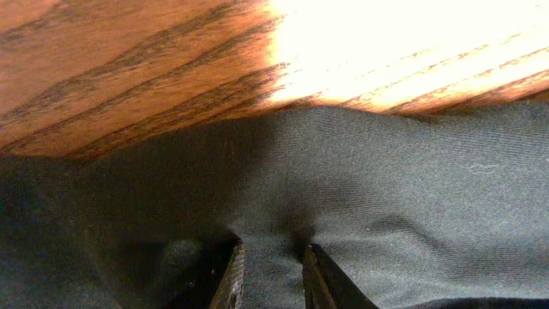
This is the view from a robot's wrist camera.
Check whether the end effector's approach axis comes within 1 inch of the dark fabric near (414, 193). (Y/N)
N.
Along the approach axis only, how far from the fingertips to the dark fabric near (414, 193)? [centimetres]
1.0
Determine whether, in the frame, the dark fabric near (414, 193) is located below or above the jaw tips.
Above.
